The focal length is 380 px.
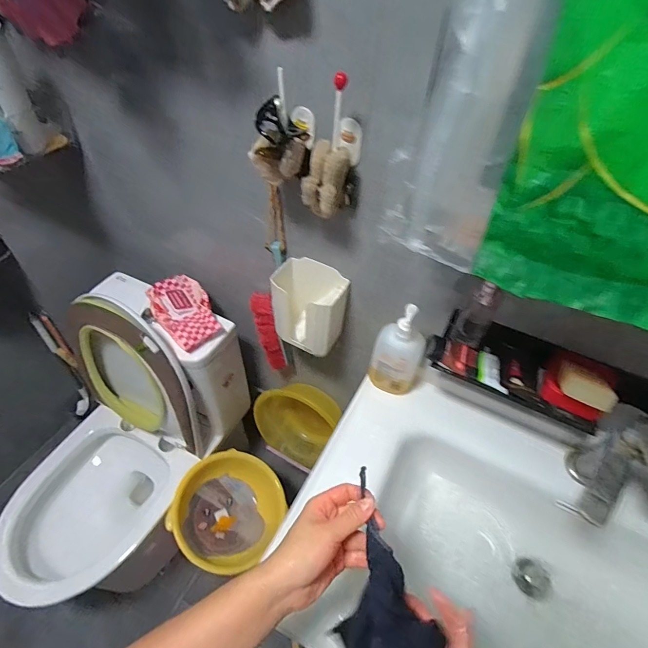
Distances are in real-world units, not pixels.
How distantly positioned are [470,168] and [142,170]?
92.0 cm

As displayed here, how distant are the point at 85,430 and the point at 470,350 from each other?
104.2cm

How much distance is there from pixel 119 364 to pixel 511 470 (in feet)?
3.120

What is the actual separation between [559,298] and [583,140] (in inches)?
5.55

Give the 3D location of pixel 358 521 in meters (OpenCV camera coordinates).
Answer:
(0.032, 0.184, 0.349)

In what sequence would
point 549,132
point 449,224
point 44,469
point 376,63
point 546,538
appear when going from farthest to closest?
point 44,469 > point 546,538 > point 376,63 > point 449,224 > point 549,132

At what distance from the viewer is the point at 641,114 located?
27.5 centimetres

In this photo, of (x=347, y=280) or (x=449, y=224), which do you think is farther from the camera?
(x=347, y=280)

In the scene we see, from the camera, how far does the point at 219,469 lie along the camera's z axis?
3.541 ft

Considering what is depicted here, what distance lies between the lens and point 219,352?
0.891 m

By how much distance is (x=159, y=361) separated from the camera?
2.722 ft

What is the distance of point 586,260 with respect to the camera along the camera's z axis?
34.1 centimetres

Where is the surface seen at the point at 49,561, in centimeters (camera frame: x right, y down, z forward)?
(-69.0, 59.5, 94.2)

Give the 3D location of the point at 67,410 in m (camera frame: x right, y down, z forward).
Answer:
(-0.946, 0.319, 1.384)

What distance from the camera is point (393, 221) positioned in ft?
1.284

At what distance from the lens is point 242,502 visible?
1.062 metres

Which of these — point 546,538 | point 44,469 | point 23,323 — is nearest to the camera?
point 546,538

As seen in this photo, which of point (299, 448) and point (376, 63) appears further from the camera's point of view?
point (299, 448)

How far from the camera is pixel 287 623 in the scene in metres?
0.488

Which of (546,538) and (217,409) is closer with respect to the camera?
(546,538)

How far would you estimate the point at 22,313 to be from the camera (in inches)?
42.78

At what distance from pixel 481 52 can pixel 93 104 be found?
878mm

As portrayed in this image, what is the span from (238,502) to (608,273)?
104.0cm
